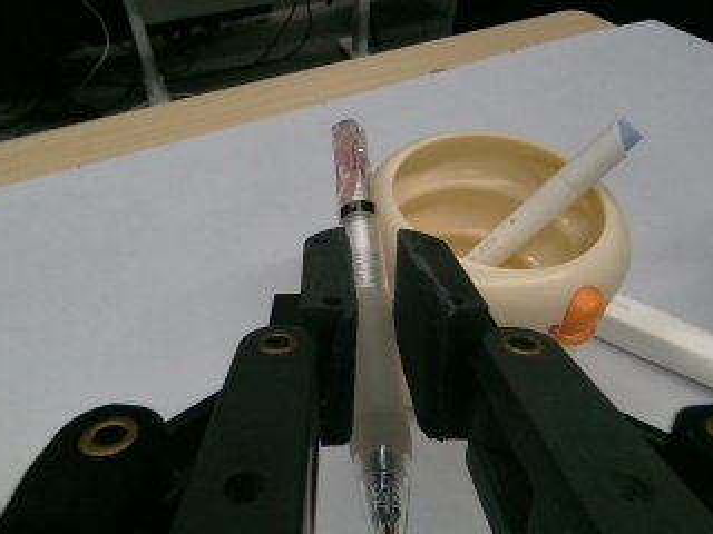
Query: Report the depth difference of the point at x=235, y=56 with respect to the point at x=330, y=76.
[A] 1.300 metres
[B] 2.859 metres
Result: [A] 1.300 metres
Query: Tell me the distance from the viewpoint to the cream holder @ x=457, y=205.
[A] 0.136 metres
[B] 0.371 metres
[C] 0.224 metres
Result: [C] 0.224 metres
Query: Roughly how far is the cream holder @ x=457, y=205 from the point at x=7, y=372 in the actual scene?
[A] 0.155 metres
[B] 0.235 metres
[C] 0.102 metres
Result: [B] 0.235 metres
